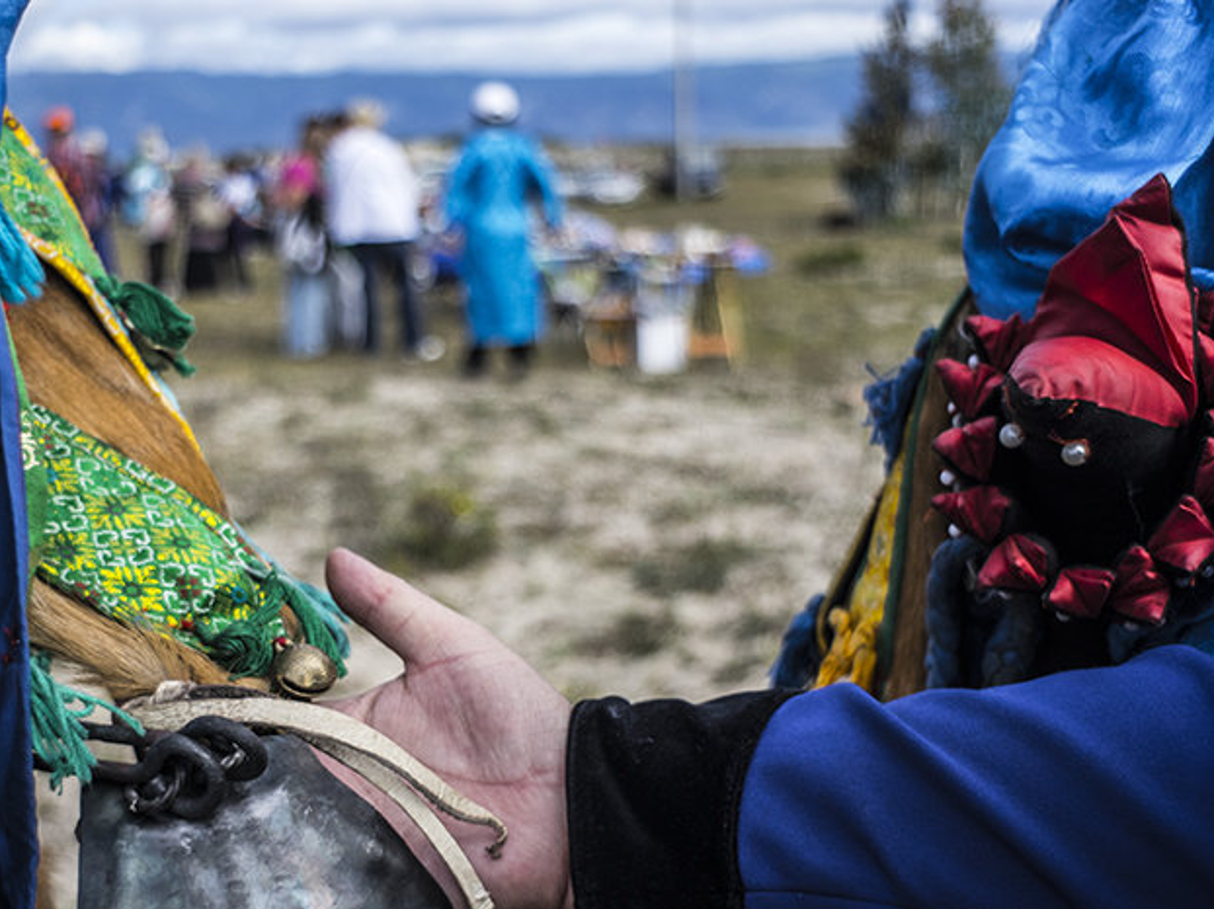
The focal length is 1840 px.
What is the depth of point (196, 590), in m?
0.736
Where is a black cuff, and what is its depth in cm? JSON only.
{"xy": [662, 843], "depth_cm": 64.8}
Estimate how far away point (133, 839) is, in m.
0.661
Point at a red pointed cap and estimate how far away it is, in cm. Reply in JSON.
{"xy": [1119, 316], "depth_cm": 69.1}
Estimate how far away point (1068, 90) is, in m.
0.817
